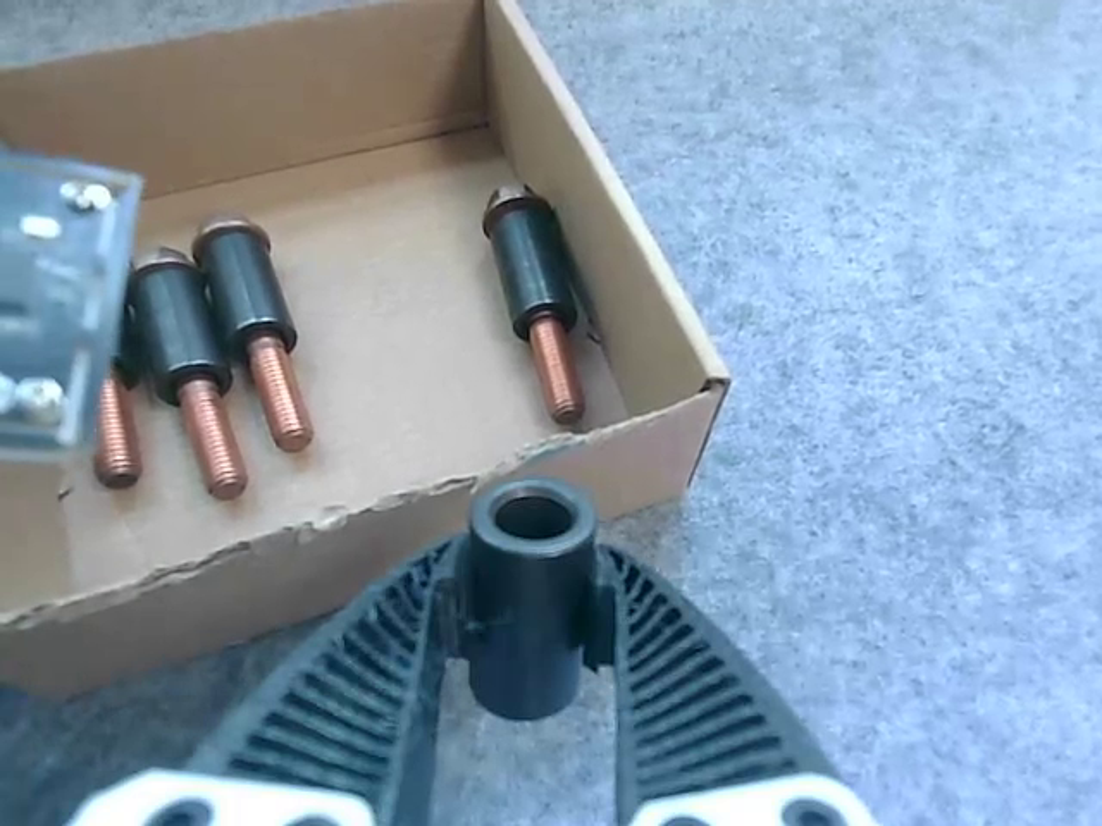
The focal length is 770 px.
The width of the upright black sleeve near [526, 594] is 2 cm.
